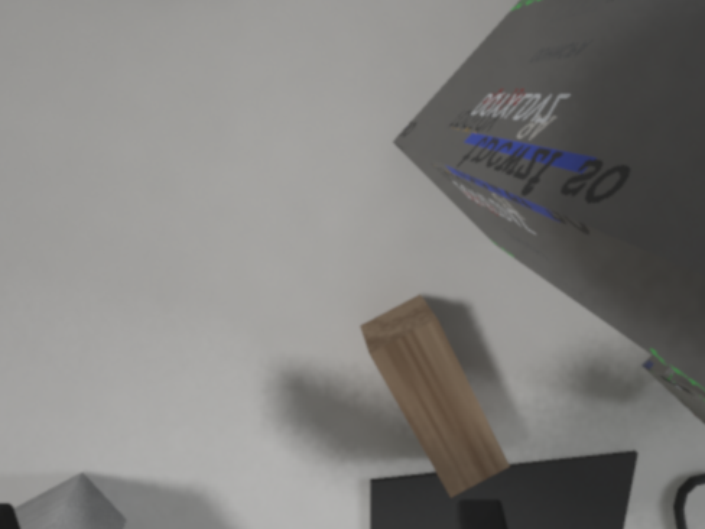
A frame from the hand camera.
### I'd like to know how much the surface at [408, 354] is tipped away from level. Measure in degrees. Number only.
0

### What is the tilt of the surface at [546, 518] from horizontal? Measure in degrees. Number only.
0

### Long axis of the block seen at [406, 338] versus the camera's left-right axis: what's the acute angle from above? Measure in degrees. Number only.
63

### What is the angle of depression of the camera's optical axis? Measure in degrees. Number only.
73

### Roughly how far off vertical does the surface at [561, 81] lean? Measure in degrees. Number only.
0

